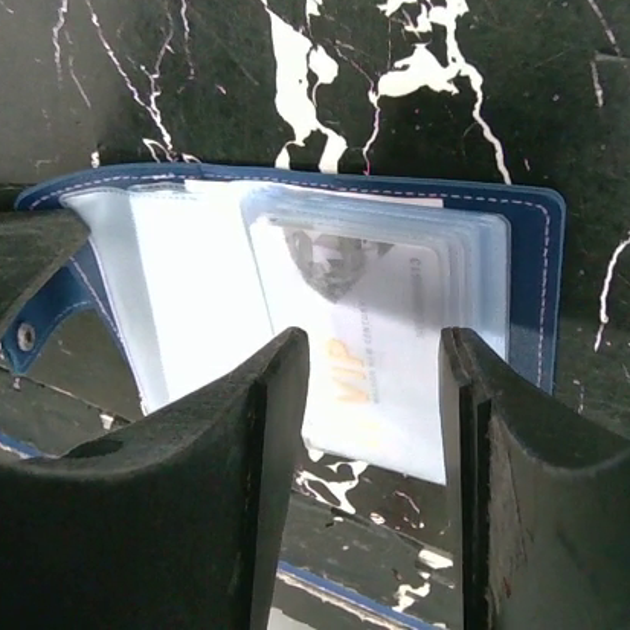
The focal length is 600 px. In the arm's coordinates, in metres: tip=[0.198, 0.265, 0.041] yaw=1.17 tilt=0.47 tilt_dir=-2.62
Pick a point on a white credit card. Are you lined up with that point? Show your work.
White credit card: pixel (365, 298)
Where the gripper would land: (398, 297)
Offset right in the image ≈ -0.010 m
Offset up in the image ≈ -0.003 m
Image right, in the arm's axes = (cos(yaw), sin(yaw)) = (cos(1.17), sin(1.17)) = (0.390, 0.921)
Image up, in the arm's axes = (-sin(yaw), cos(yaw)) = (-0.921, 0.390)
Move = offset right × image right + offset up × image up = -0.010 × (0.390, 0.921) + (-0.003) × (-0.921, 0.390) = (-0.001, -0.010) m
Target = tip + move = (0.198, 0.265) + (-0.001, -0.010) = (0.197, 0.255) m
Distance to move = √((-0.001)² + (-0.010)²) = 0.010 m
Lined up (within 0.02 m)? 0.010 < 0.02, so yes
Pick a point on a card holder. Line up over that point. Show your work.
Card holder: pixel (209, 257)
Where the gripper would land: (398, 297)
Offset right in the image ≈ -0.060 m
Offset up in the image ≈ -0.002 m
Image right, in the arm's axes = (cos(yaw), sin(yaw)) = (cos(1.17), sin(1.17)) = (0.390, 0.921)
Image up, in the arm's axes = (-sin(yaw), cos(yaw)) = (-0.921, 0.390)
Move = offset right × image right + offset up × image up = -0.060 × (0.390, 0.921) + (-0.002) × (-0.921, 0.390) = (-0.022, -0.056) m
Target = tip + move = (0.198, 0.265) + (-0.022, -0.056) = (0.176, 0.209) m
Distance to move = √((-0.022)² + (-0.056)²) = 0.060 m
Lined up before moving (within 0.02 m)? 0.060 ≥ 0.02, so no
